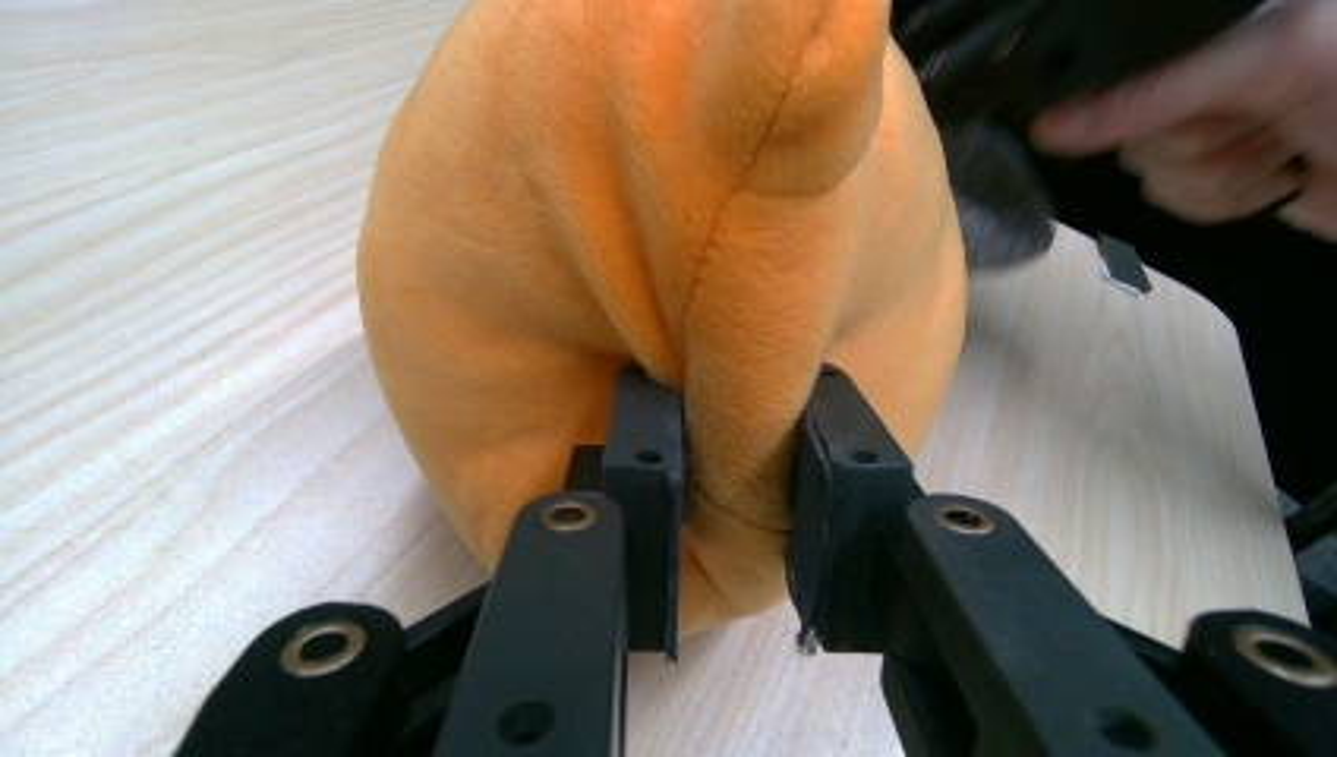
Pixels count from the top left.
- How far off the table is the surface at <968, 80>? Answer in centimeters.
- Approx. 9.5 cm.
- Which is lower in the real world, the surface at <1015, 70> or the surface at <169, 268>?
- The surface at <169, 268>.
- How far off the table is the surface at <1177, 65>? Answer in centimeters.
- Approx. 11.4 cm.
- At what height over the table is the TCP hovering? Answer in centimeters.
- Approx. 6.4 cm.
